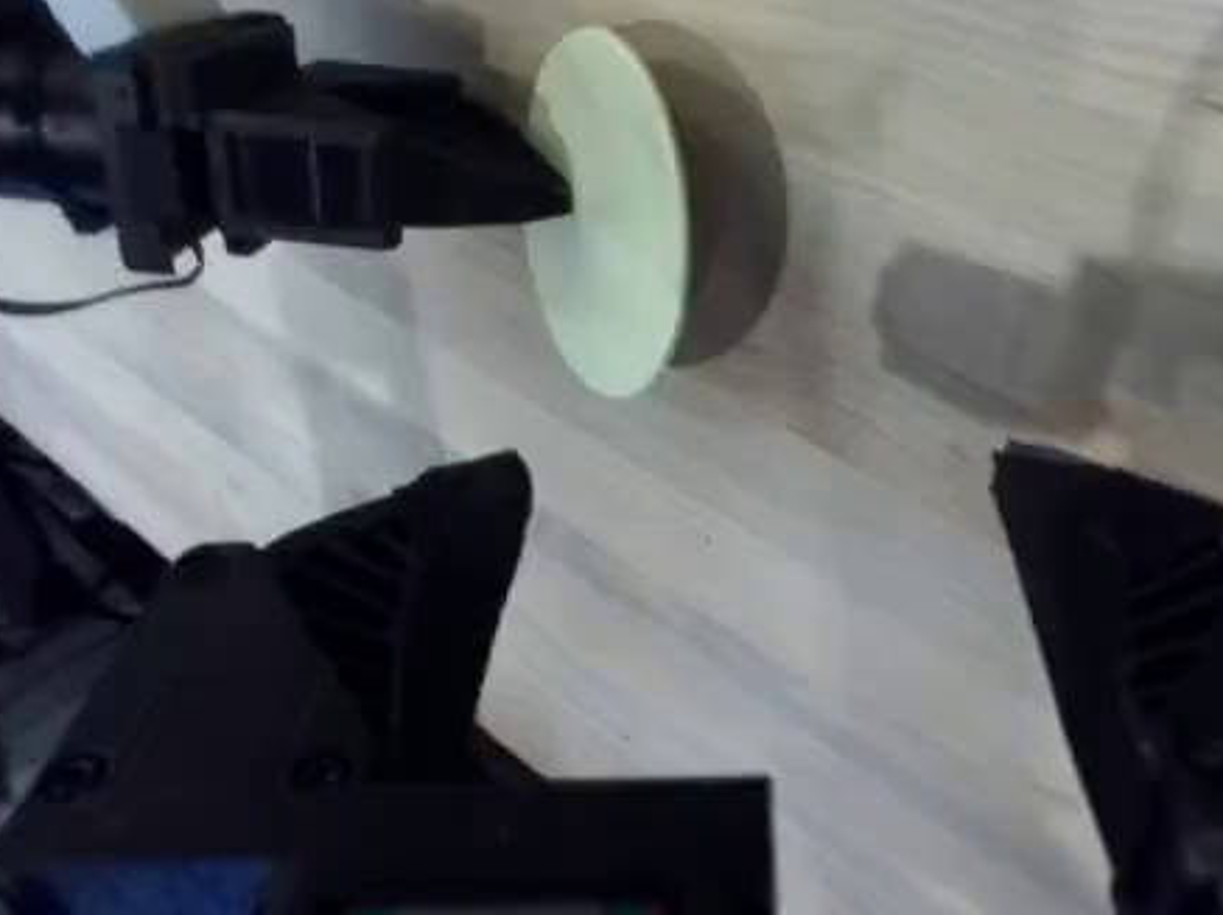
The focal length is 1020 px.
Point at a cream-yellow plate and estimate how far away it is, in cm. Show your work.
Location: (608, 253)
Endpoints: (607, 32), (607, 395)
Size in pixels = 395 - 32 = 363 px
Physical size ≈ 11.5 cm
Depth = focal length × physical size / size in pixels = 1020 × 11.5 / 363 = 32.3 cm
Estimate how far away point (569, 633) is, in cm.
44.6
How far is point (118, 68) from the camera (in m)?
0.28
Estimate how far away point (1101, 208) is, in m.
0.26
